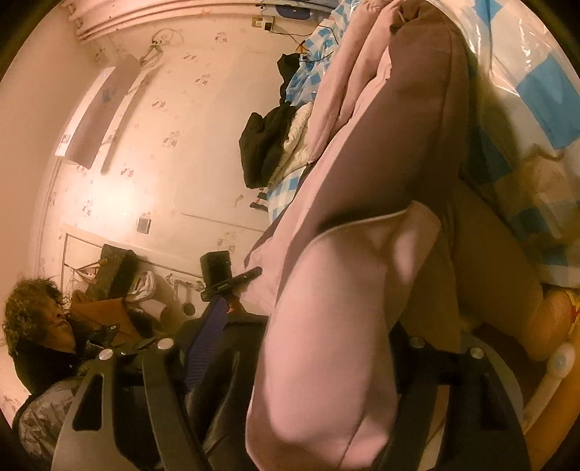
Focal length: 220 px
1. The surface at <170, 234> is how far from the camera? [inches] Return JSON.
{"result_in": 43.3}
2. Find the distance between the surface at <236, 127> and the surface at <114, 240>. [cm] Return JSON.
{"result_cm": 101.6}
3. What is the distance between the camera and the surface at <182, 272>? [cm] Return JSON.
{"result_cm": 110.4}
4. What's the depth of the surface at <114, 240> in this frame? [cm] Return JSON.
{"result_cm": 103.2}
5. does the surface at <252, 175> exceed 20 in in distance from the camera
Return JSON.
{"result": true}
